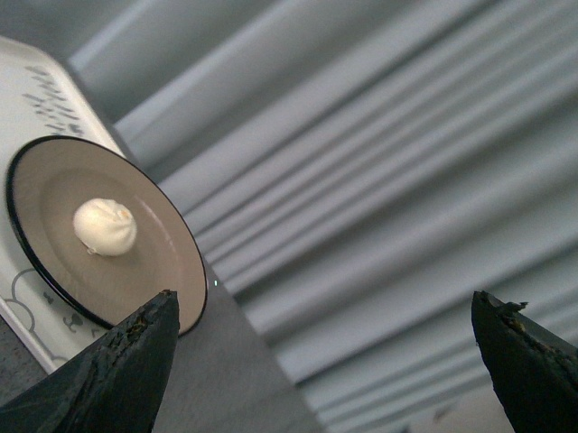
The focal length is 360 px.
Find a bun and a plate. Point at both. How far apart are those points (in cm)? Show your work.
Bun: pixel (104, 226), depth ≈ 31.7 cm
Plate: pixel (54, 180), depth ≈ 31.6 cm
Gap in the image plane ≈ 6.0 cm
Depth gap = 31.7 − 31.6 = 0.1 cm
Straight-line distance = √(gap in the image plane² + depth gap²) = √(6.0² + 0.1²) = 6.0 cm
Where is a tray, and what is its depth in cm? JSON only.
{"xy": [28, 99], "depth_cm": 41.7}
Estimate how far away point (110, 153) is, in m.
0.401
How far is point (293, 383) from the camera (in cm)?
58.8
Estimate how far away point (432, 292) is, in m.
0.541
